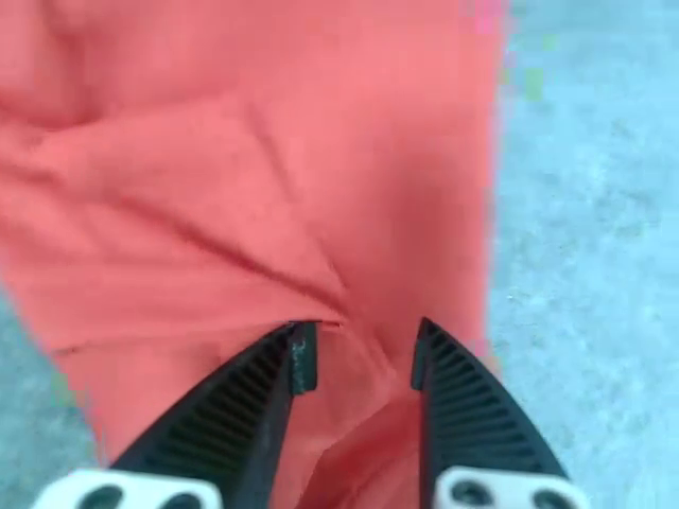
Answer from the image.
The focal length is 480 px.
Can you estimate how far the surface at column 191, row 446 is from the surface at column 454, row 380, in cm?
I'd say 6 cm.
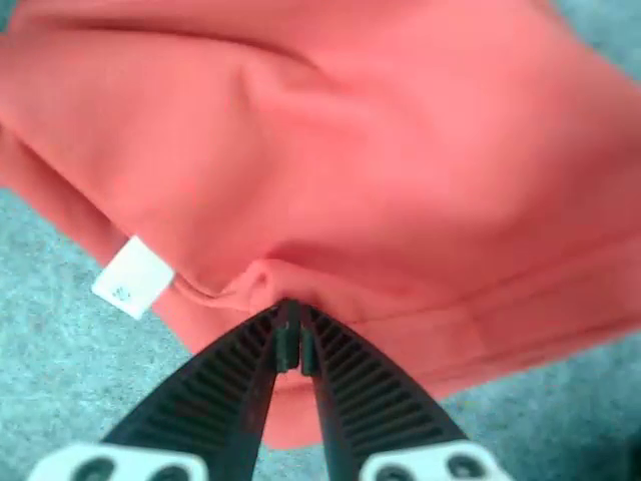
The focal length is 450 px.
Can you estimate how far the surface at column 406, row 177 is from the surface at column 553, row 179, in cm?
I'd say 4 cm.
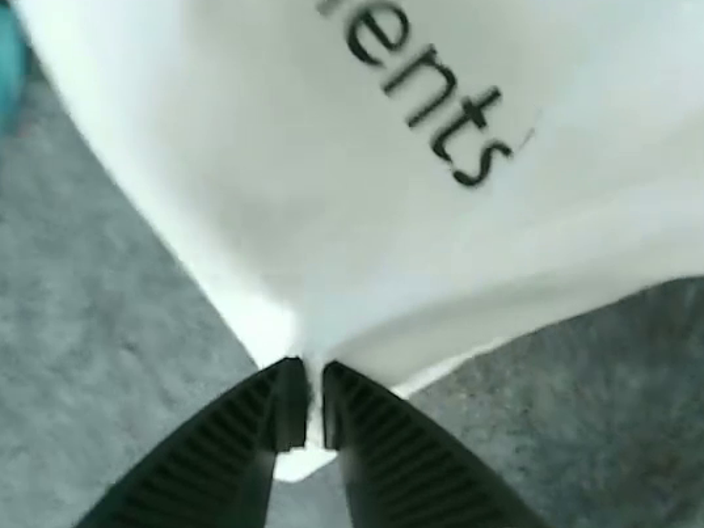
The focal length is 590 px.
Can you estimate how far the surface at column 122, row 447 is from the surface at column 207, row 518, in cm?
I'd say 11 cm.
